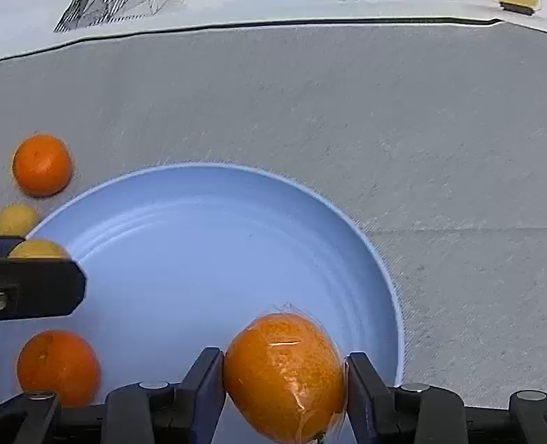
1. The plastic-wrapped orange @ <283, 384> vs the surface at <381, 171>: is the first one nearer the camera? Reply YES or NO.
YES
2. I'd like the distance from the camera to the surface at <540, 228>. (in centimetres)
27.8 cm
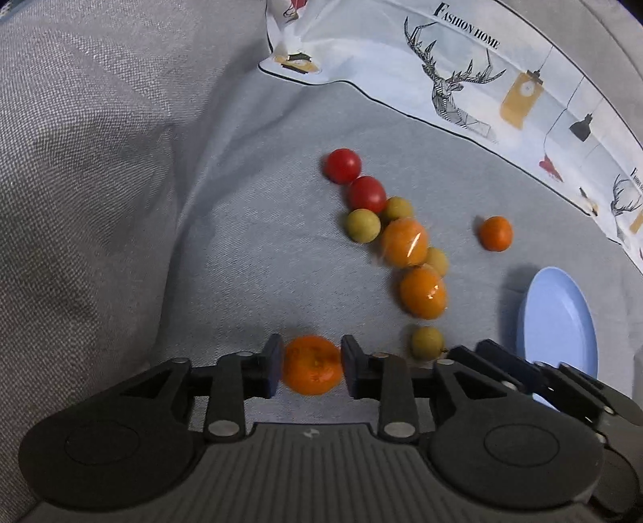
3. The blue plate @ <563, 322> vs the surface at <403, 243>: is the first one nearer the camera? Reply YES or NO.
NO
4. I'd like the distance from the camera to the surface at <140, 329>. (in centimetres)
12.2 cm
